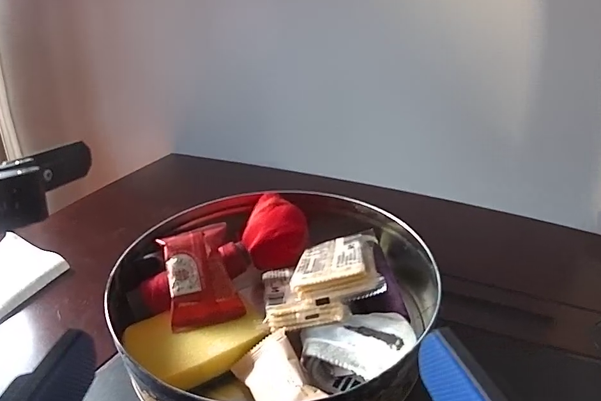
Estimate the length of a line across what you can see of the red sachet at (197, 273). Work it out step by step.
Physical size ≈ 7.6 cm
Endpoints: (187, 231), (210, 324)
Apparent size = √((210 - 187)² + (324 - 231)²) = 96 px
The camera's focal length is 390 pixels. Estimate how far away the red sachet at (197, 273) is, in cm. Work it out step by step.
Distance from the camera = focal length · physical size / apparent size = 390 · 7.6 / 96 = 30.9 cm
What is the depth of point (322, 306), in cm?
26.7
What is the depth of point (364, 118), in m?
0.56
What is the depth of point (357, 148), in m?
0.59
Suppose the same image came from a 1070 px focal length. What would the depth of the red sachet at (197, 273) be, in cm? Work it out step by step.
Distance from the camera = focal length · physical size / apparent size = 1070 · 7.6 / 96 = 84.7 cm
